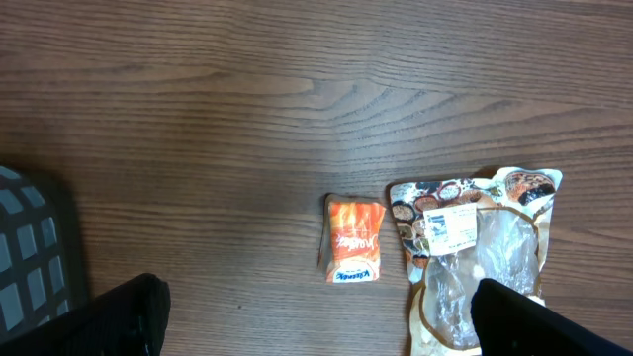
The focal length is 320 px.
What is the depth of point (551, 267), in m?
0.33
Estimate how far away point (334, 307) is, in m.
0.32
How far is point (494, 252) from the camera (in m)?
0.29
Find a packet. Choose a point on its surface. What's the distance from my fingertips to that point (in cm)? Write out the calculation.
Where the fingertips would meet: at (314, 292), depth: about 9.5 cm
Packet: at (354, 214), depth: about 27.7 cm
Forward = object depth - fingertip depth = 27.7 - 9.5 = 18.2 cm
Right of the fingertips: about 3.2 cm
Down from the fingertips: about -0.4 cm
Total distance = sqrt(forward^2 + right^2 + down^2) = sqrt(18.2^2 + 3.2^2 + (-0.4)^2) = 18.5 cm
